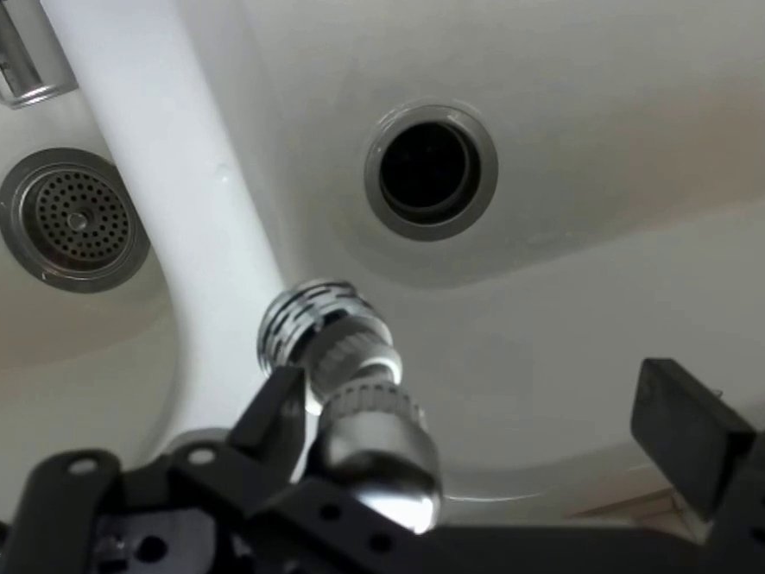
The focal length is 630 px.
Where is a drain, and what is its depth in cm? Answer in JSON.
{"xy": [76, 240], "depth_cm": 50.4}
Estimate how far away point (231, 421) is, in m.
0.337
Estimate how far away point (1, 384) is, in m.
0.527
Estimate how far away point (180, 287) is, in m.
0.307
